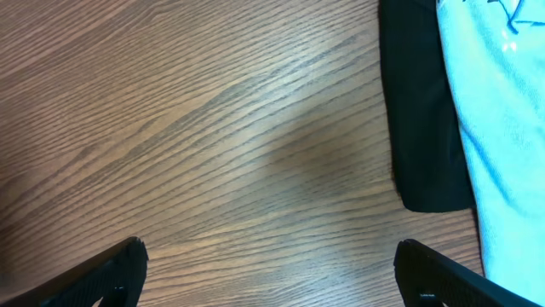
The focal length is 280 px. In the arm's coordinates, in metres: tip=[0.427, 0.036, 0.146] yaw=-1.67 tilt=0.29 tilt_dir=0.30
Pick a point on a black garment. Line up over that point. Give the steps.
Black garment: at (428, 159)
Spot straight below the gripper: (291, 164)
Offset right in the image ≈ 0.110 m
Offset up in the image ≈ 0.011 m
Image right, in the arm's axes = (cos(yaw), sin(yaw)) = (cos(-1.67), sin(-1.67)) = (-0.099, -0.995)
Image up, in the arm's axes = (-sin(yaw), cos(yaw)) = (0.995, -0.099)
Move = offset right × image right + offset up × image up = 0.110 × (-0.099, -0.995) + 0.011 × (0.995, -0.099) = (0.000, -0.111) m
New position = tip + move = (0.427, 0.036) + (0.000, -0.111) = (0.427, -0.075) m
Length of the move = √(0.000² + (-0.111)²) = 0.111 m
Already lined up (within 0.02 m)? 0.111 ≥ 0.02, so no
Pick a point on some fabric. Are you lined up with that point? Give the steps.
Fabric: at (492, 32)
Spot straight below the gripper: (291, 164)
Offset right in the image ≈ 0.145 m
Offset up in the image ≈ 0.105 m
Image right, in the arm's axes = (cos(yaw), sin(yaw)) = (cos(-1.67), sin(-1.67)) = (-0.099, -0.995)
Image up, in the arm's axes = (-sin(yaw), cos(yaw)) = (0.995, -0.099)
Move = offset right × image right + offset up × image up = 0.145 × (-0.099, -0.995) + 0.105 × (0.995, -0.099) = (0.090, -0.155) m
New position = tip + move = (0.427, 0.036) + (0.090, -0.155) = (0.517, -0.119) m
Length of the move = √(0.090² + (-0.155)²) = 0.179 m
Lined up (within 0.02 m)? 0.179 ≥ 0.02, so no
